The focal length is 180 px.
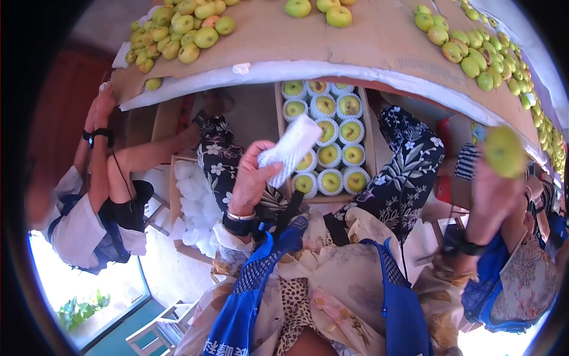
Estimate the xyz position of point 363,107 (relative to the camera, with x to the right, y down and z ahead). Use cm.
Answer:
(19.4, -24.1, 51.4)

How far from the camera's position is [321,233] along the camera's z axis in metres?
0.341

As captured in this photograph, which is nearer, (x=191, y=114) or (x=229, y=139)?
(x=229, y=139)

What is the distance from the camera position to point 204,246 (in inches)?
21.83

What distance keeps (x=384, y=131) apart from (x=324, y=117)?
0.209m

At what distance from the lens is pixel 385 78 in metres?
0.306

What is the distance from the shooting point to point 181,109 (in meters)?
0.673

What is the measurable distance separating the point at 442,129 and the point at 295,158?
762mm

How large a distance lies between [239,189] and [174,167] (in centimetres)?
44.1

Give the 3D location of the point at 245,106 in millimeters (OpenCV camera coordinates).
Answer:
(-258, -354, 751)

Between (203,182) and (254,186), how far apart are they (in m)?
0.429

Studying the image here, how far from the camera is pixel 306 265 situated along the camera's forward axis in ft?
0.799

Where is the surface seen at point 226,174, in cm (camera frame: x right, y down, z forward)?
(-19.9, -2.6, 45.1)

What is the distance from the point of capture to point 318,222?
15.19 inches

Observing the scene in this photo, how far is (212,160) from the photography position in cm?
45.0

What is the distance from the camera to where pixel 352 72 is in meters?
0.316

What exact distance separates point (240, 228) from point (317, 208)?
1.594 feet

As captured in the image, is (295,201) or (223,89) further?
(223,89)

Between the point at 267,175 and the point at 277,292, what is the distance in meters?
0.180

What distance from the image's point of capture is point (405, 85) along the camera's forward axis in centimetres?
31.3
